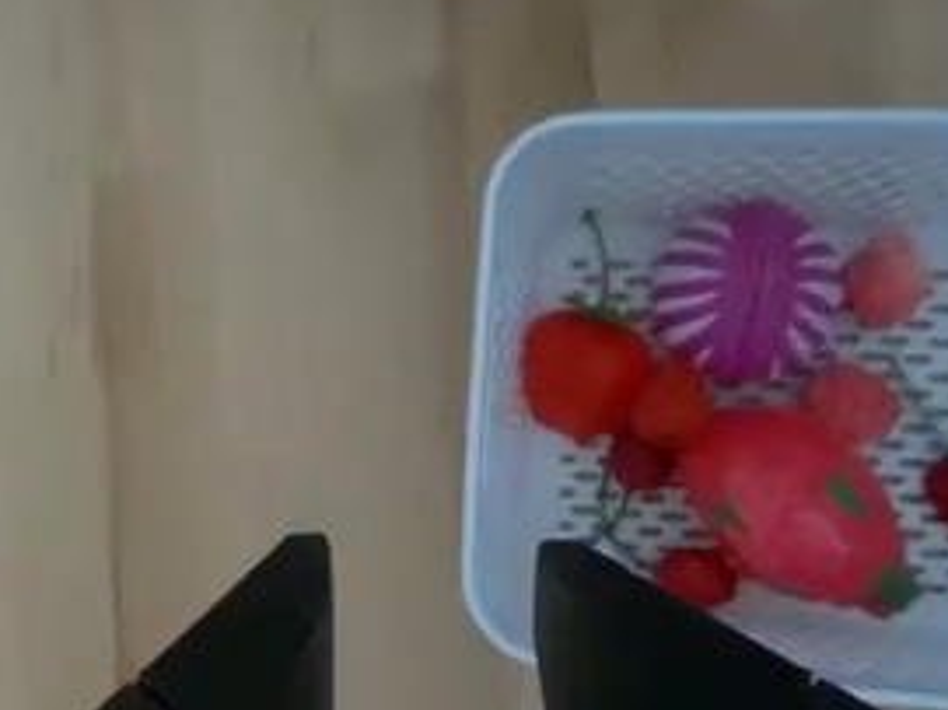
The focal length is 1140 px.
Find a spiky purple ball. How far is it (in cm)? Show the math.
Position in the image: (743, 288)
Edges: (697, 365), (800, 215)
Size in pixels = √((800 − 697)² + (365 − 215)²) = 182 px
Physical size ≈ 5.3 cm
Depth = focal length × physical size / size in pixels = 1140 × 5.3 / 182 = 33.2 cm
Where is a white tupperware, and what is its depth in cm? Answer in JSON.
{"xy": [883, 183], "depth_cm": 32.8}
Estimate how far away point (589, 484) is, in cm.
38.0
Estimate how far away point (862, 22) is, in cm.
37.8
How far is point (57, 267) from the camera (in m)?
0.43
